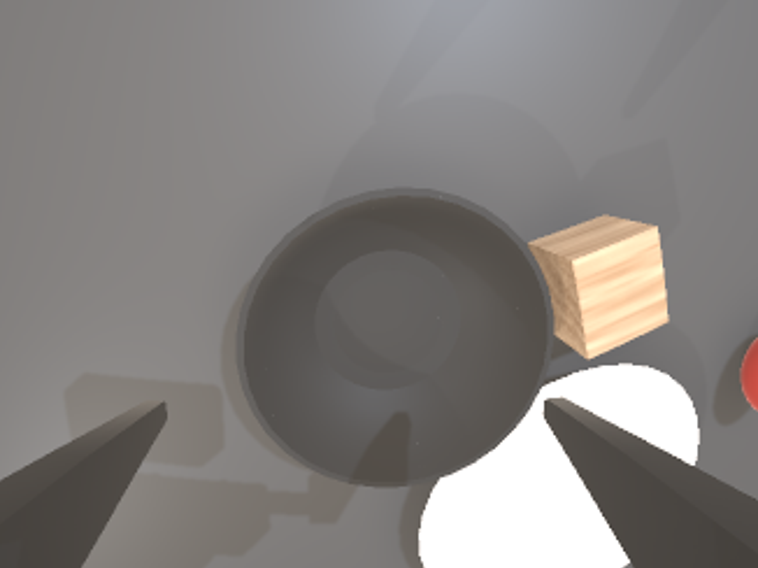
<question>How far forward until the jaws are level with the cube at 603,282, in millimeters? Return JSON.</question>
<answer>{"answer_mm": 58}</answer>
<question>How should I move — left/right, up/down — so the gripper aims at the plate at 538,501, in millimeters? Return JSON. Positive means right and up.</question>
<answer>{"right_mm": 110, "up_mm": -119}</answer>
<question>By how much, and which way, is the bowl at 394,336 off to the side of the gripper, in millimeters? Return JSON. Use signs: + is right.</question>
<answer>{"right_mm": 18}</answer>
